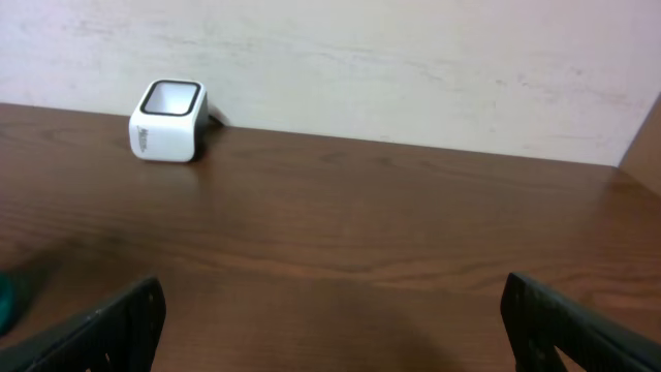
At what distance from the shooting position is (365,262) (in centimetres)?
34.0

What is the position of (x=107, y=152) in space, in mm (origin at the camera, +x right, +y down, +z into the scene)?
(-321, -47, 485)

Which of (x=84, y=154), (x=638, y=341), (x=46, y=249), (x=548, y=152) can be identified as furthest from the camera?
(x=548, y=152)

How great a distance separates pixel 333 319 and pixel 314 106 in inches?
15.41

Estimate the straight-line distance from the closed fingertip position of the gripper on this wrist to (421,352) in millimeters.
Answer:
206

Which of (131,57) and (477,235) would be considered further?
(131,57)

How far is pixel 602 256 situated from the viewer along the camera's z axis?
1.271 ft

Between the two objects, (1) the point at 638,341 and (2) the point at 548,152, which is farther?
(2) the point at 548,152

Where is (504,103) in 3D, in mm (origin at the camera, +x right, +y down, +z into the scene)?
(302, -138, 568)

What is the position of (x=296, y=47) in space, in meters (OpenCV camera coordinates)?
(-0.049, -0.220, 0.534)

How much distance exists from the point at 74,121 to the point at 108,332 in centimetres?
63.7

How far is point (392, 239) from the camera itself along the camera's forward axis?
0.377 m

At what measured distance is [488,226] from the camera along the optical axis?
0.415m

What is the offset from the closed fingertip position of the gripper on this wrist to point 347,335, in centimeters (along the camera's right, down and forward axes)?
(1.6, 8.6, 17.3)

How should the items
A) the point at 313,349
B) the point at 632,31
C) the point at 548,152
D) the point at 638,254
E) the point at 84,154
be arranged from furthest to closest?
the point at 548,152
the point at 632,31
the point at 84,154
the point at 638,254
the point at 313,349

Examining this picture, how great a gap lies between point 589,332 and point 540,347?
0.83 inches

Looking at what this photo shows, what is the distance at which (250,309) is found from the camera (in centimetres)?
28.0

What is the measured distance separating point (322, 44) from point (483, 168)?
33.2 centimetres

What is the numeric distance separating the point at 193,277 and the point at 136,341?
241 mm

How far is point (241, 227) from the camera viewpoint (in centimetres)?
36.9

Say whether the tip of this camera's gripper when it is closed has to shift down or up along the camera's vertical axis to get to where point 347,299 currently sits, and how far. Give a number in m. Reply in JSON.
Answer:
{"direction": "down", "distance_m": 0.068}

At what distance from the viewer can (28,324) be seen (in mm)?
251

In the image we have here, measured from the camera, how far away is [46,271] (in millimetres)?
295

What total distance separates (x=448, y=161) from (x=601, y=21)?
30.3 cm

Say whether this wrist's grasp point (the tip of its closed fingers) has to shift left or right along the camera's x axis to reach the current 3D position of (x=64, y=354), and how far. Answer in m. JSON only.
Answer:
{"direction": "left", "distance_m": 0.048}

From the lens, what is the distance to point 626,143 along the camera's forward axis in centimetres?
59.6
